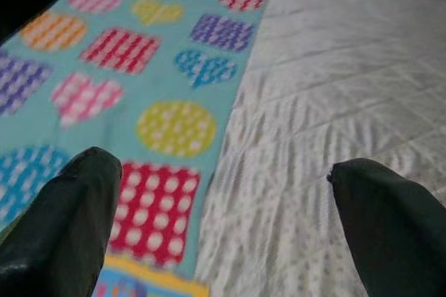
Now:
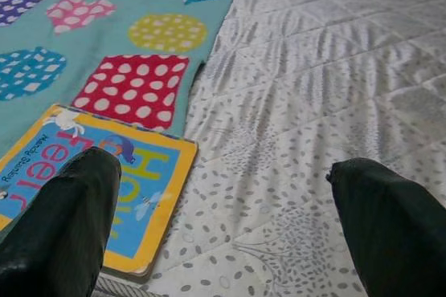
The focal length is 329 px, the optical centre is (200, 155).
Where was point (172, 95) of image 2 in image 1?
[184, 219]
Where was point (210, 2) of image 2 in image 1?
[217, 85]
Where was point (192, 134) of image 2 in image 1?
[203, 270]
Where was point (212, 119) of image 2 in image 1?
[222, 248]
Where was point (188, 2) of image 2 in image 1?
[195, 85]
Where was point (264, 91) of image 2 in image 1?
[273, 211]
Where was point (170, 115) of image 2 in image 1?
[182, 245]
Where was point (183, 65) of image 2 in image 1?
[194, 181]
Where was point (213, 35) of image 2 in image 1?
[221, 132]
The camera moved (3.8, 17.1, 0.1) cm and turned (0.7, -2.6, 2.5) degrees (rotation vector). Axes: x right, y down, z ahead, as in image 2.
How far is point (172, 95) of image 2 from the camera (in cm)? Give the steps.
Same point in image 1: (184, 219)
Lens distortion: small
Without the rotation = (184, 219) rotated by (-0.7, 2.6, -2.5) degrees = (202, 223)
Shift in y = 223 - 95 = 128 px
Pixels from centre = 223 - 155 = 68 px
Depth = (focal length * move down - pixels from centre * move ahead) / shift = (329 * 17.1 - 68 * 0.1) / 128 = (5625.9 - 6.8) / 128 = 5619.1 / 128 = 43.9 cm
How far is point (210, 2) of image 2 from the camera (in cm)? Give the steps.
Same point in image 1: (217, 85)
Lens distortion: small
Without the rotation = (217, 85) rotated by (-0.7, 2.6, -2.5) degrees = (229, 88)
Shift in y = 88 - 2 = 86 px
Pixels from centre = 88 - 155 = -67 px
Depth = (focal length * move down - pixels from centre * move ahead) / shift = (329 * 17.1 - (-67) * 0.1) / 86 = (5625.9 - (-6.7)) / 86 = 5632.6 / 86 = 65.5 cm
